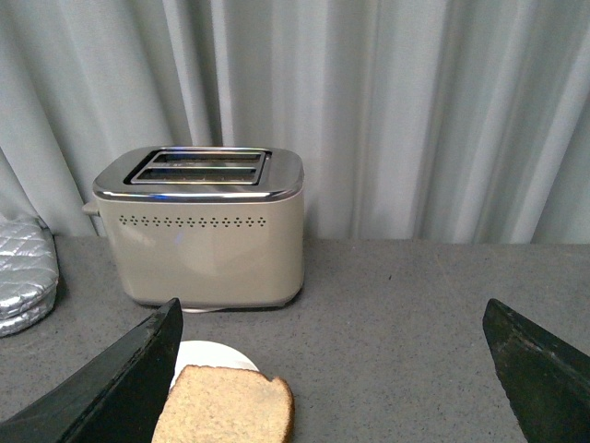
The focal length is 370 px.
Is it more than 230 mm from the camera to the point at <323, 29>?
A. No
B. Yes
B
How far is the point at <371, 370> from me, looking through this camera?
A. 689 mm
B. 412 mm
B
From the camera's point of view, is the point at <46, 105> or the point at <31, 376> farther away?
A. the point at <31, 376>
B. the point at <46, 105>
B
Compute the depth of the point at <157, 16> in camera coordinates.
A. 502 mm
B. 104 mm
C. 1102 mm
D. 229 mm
A
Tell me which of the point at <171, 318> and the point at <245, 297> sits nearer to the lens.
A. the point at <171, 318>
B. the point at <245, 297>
A
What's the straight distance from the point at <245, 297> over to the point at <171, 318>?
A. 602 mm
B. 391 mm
B
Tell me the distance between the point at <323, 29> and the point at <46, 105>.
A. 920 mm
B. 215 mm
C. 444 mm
C
